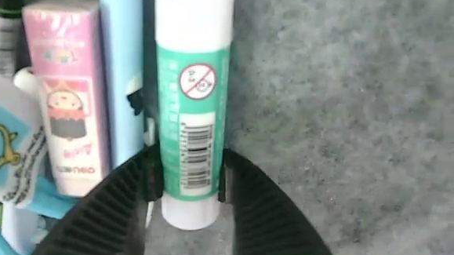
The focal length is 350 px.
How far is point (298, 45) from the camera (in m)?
0.105
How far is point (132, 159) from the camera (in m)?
0.105
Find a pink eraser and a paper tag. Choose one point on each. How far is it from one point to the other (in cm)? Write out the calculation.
Pink eraser: pixel (63, 30), depth ≈ 8.6 cm
Paper tag: pixel (1, 150), depth ≈ 9.5 cm
Offset in the image plane ≈ 3.6 cm
Depth offset = 9.5 − 8.6 = 0.9 cm
Total distance = √(offset in the image plane² + depth offset²) = √(3.6² + 0.9²) = 3.7 cm
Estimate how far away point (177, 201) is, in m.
0.111
